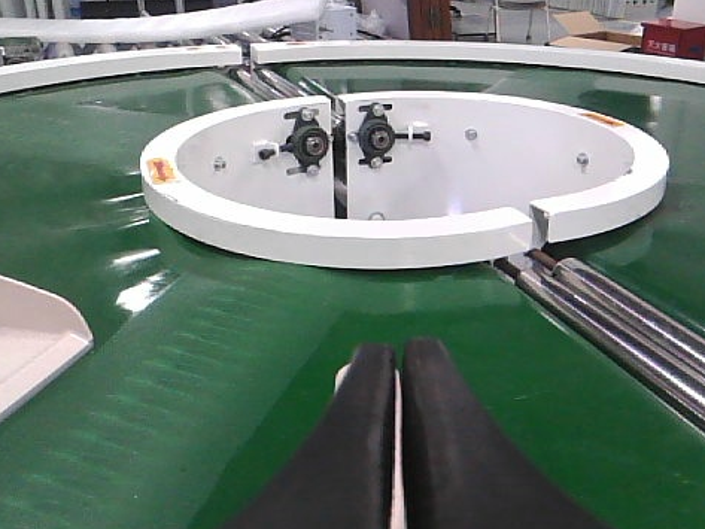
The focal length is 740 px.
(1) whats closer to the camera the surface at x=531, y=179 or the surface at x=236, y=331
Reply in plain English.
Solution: Between the surface at x=531, y=179 and the surface at x=236, y=331, the lens is nearest to the surface at x=236, y=331.
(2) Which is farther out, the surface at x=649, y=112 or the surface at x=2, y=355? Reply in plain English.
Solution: Comparing how far the surface at x=649, y=112 and the surface at x=2, y=355 are from the camera, the farther is the surface at x=649, y=112.
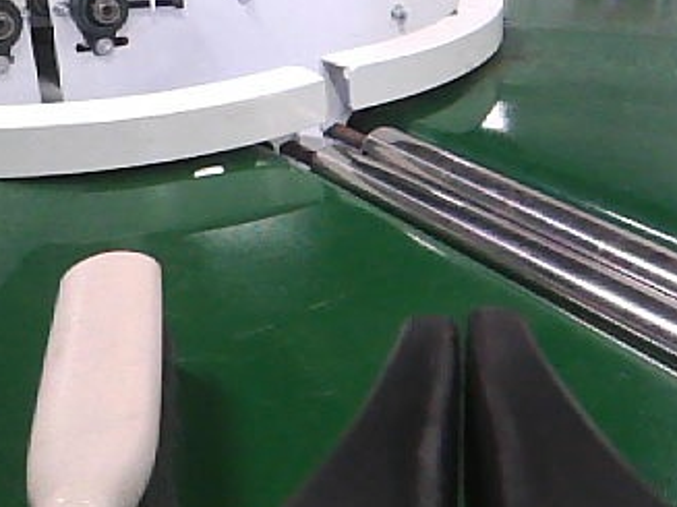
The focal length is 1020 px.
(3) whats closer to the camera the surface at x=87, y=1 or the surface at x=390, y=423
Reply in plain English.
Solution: Between the surface at x=87, y=1 and the surface at x=390, y=423, the lens is nearest to the surface at x=390, y=423.
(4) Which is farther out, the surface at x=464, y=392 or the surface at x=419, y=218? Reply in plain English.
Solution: Comparing how far the surface at x=464, y=392 and the surface at x=419, y=218 are from the camera, the farther is the surface at x=419, y=218.
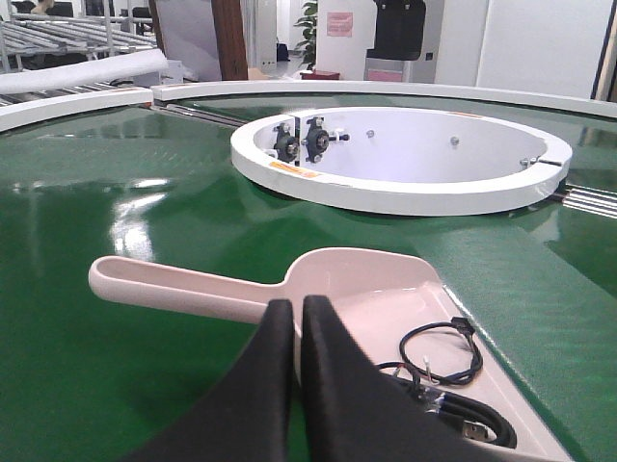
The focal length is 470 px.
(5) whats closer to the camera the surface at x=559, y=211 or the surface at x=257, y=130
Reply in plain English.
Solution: Between the surface at x=559, y=211 and the surface at x=257, y=130, the lens is nearest to the surface at x=559, y=211.
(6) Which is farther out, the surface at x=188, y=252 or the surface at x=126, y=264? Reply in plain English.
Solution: Comparing how far the surface at x=188, y=252 and the surface at x=126, y=264 are from the camera, the farther is the surface at x=188, y=252.
